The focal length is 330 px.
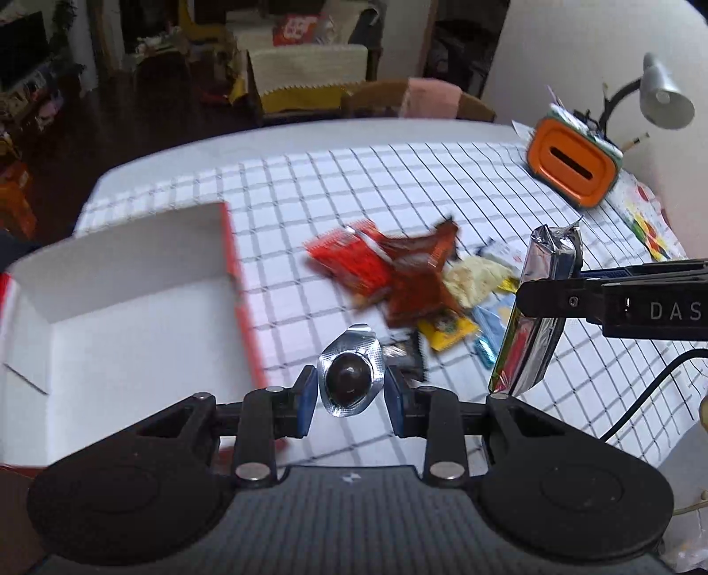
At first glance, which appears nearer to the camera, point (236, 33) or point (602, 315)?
point (602, 315)

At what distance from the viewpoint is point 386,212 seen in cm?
45.4

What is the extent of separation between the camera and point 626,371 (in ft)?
1.12

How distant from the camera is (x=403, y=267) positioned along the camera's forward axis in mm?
316

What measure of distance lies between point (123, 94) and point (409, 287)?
12.427 feet

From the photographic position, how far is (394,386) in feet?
0.41

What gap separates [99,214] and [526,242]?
0.67 meters

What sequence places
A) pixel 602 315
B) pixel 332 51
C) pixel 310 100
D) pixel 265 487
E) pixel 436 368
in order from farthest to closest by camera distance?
pixel 310 100, pixel 332 51, pixel 436 368, pixel 602 315, pixel 265 487

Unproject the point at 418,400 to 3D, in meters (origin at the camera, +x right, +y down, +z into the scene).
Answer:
(0.023, 0.035, 0.105)

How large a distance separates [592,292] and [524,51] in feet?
4.25

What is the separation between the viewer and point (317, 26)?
5.539 ft

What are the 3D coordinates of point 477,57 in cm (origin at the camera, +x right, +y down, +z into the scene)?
(126.8, -237.8, 250.4)

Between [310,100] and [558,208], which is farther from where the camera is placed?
[310,100]

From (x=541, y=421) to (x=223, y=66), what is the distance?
3050 mm

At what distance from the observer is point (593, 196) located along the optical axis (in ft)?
1.62

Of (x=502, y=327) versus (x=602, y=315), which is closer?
(x=602, y=315)

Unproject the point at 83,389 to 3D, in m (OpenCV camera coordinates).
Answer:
(-0.286, 0.101, 0.260)

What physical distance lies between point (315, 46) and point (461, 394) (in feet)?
6.49

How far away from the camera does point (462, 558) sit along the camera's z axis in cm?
3.6

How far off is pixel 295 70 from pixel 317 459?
1967 mm

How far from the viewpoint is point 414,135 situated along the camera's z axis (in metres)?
0.60

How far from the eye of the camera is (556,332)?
167 millimetres

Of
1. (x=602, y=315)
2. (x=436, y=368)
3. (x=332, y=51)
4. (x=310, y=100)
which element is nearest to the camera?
(x=602, y=315)
